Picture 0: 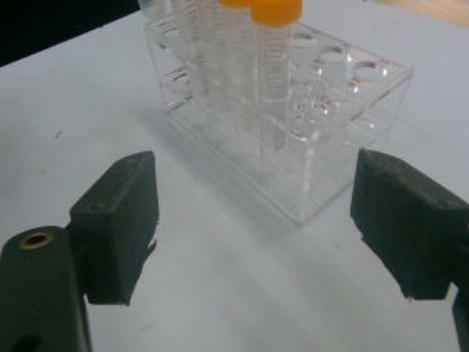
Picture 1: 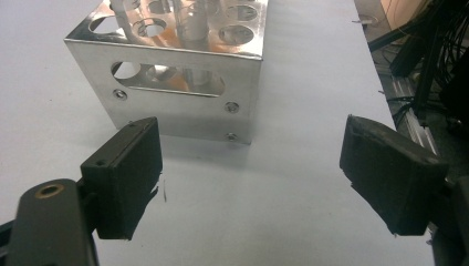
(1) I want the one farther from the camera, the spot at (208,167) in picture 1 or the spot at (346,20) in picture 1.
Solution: the spot at (346,20) in picture 1
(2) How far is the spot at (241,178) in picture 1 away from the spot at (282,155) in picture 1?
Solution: roughly 0.034 m
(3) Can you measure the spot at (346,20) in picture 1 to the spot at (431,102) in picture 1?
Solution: roughly 1.281 m
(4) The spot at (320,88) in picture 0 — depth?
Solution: roughly 0.165 m
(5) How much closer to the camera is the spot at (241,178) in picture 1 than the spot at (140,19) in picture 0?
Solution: 0.227 m
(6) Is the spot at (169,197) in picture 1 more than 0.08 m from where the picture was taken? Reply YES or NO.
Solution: YES
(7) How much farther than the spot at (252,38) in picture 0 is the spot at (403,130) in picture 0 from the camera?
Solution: roughly 0.090 m
